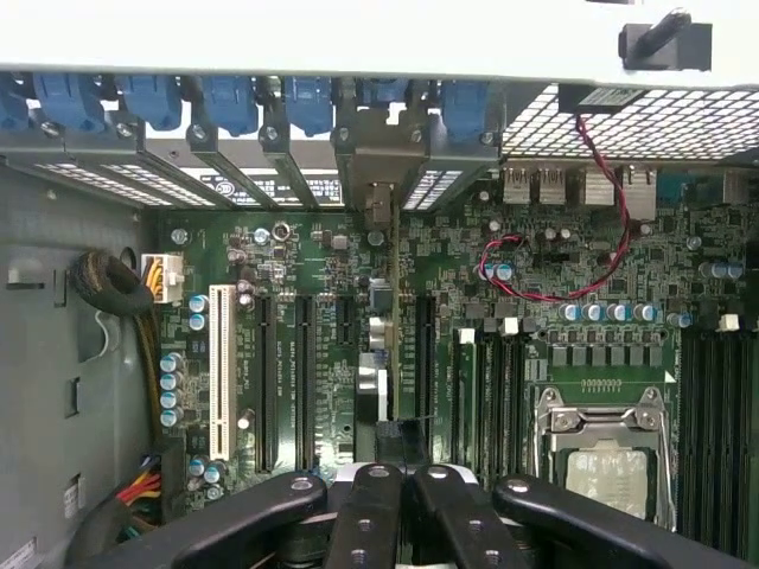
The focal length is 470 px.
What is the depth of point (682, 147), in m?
0.192
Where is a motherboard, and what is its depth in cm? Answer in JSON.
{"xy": [317, 328], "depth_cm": 24.1}
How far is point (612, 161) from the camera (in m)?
0.209
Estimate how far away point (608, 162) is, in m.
0.210
